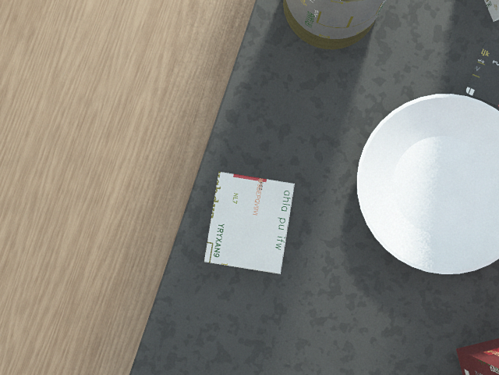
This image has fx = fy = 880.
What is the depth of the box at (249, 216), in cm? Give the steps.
Physical span ~ 7.9 cm
Endpoints: (242, 267), (256, 177)
Span in the image = sqrt((256 - 242)**2 + (267 - 177)**2) = 91 px
Distance from the camera = focal length * physical span / span in the image = 880 * 7.9 / 91 = 76.4 cm
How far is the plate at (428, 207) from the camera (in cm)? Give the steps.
Physical span ~ 15.4 cm
Endpoints: (428, 96), (428, 271)
Span in the image = 271 - 96 = 175 px
Distance from the camera = focal length * physical span / span in the image = 880 * 15.4 / 175 = 77.4 cm
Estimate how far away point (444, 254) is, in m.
0.781
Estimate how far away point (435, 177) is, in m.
0.796
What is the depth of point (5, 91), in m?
1.636
